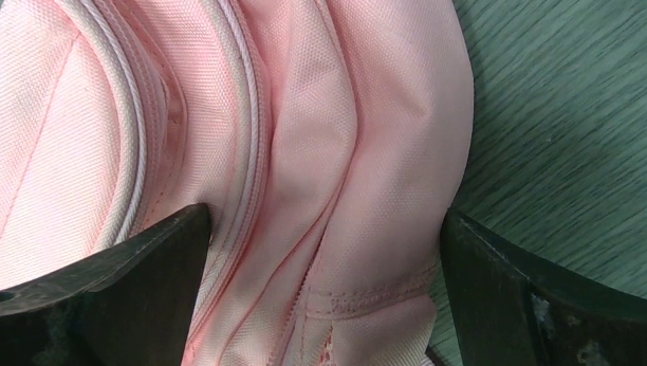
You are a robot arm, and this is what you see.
Find the distance between the spot at <534, 314> and the camera. (Unit: m)
Answer: 0.081 meters
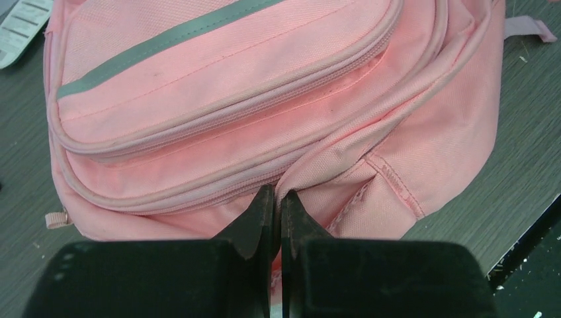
Find the distance between the spot at <223, 137> and the camera. (Unit: m)
Answer: 0.152 meters
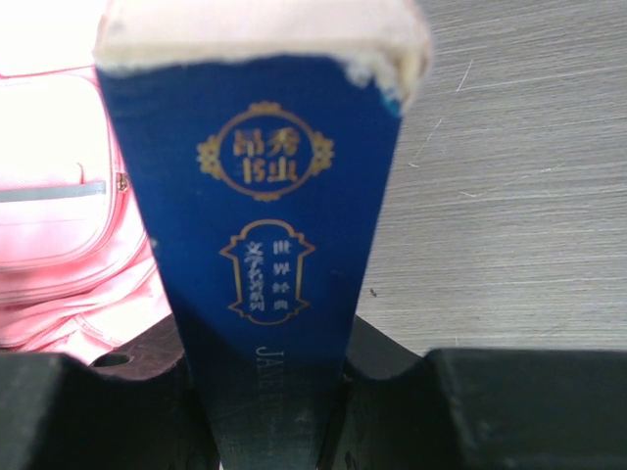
Find the distance between the spot at <36, 221> and the camera. (Unit: m)
Answer: 0.313 meters
